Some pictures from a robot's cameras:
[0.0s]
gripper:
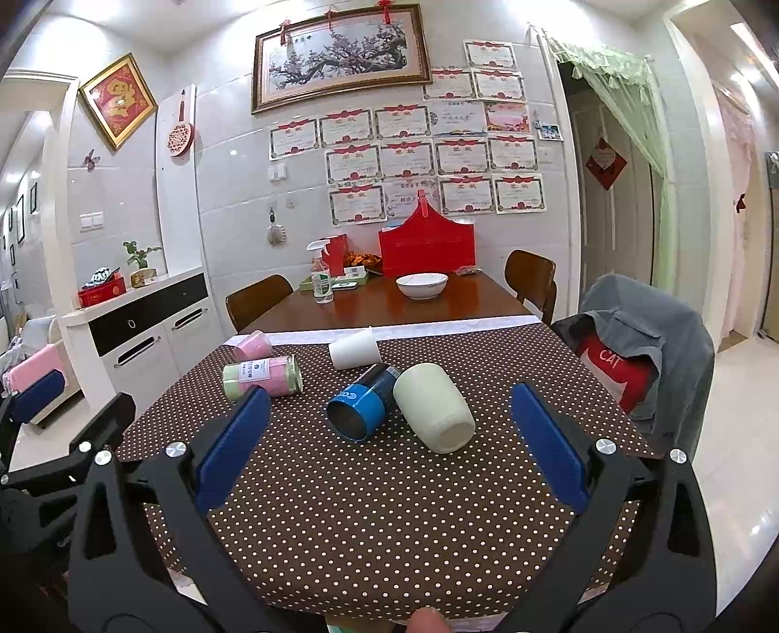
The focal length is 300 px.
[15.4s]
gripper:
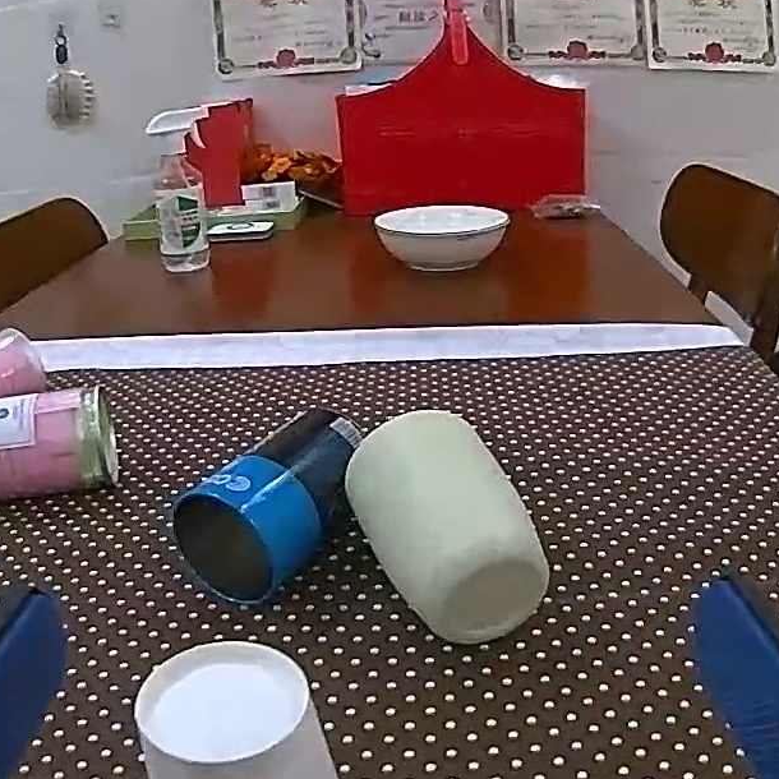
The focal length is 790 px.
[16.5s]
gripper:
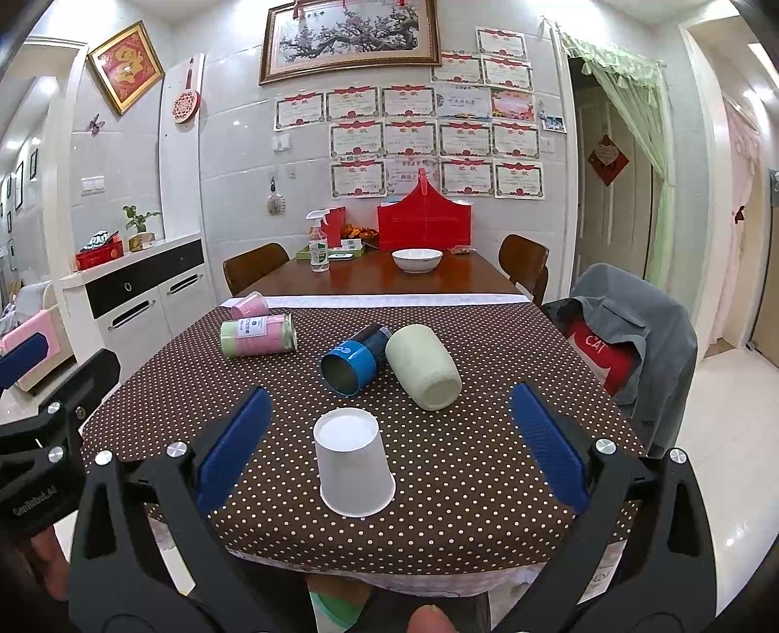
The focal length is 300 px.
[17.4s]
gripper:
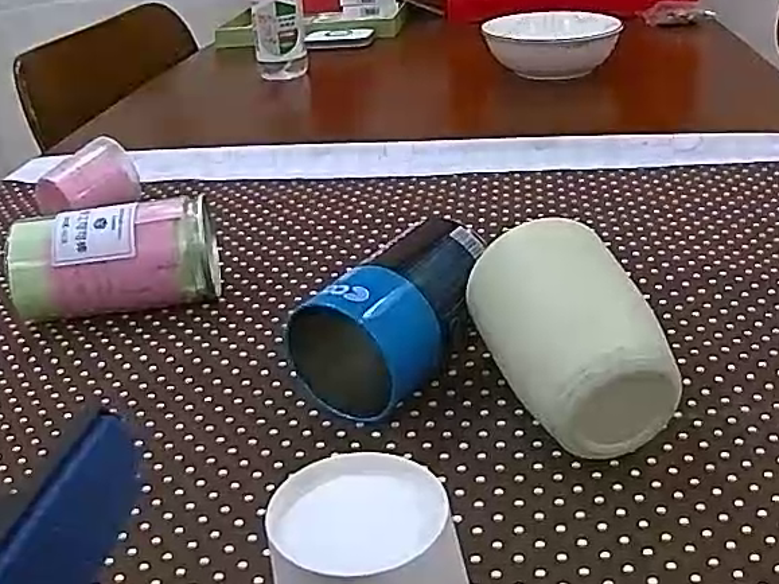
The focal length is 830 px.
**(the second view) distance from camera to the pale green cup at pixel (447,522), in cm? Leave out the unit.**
34.3

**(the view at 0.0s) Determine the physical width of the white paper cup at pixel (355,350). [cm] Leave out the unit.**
5.9

